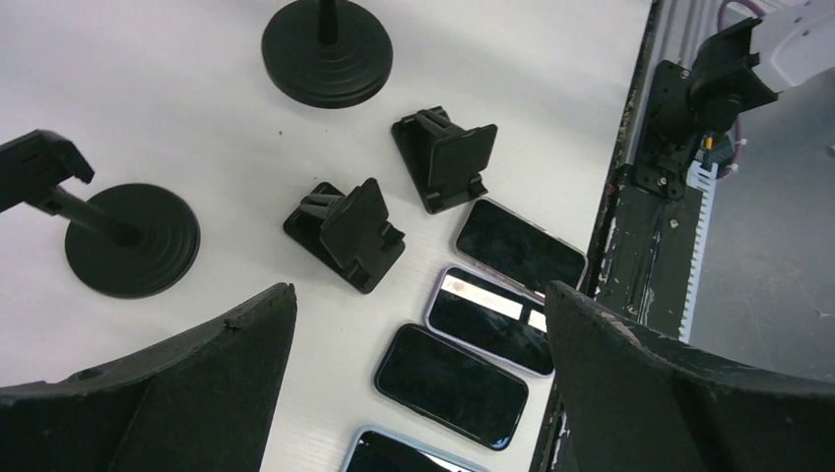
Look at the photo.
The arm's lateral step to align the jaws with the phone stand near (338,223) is 7cm left.
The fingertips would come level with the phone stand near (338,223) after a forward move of 14cm.
